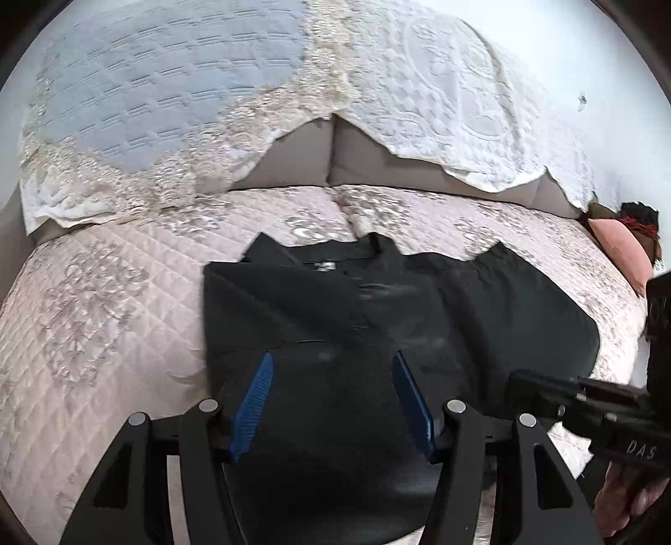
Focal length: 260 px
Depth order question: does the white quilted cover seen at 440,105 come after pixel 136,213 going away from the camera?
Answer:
yes
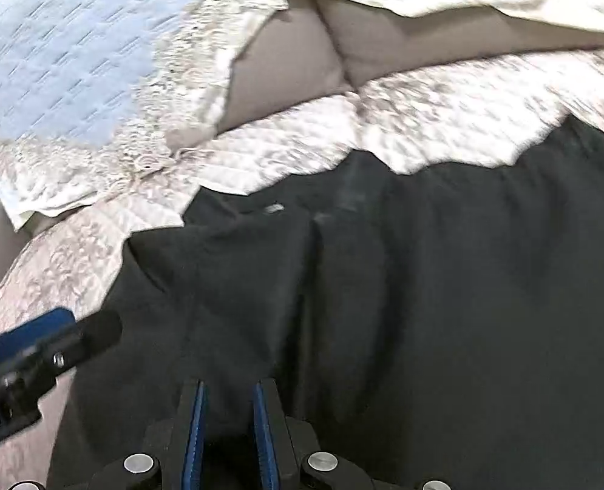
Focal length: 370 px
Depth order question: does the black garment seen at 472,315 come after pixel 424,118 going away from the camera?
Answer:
no
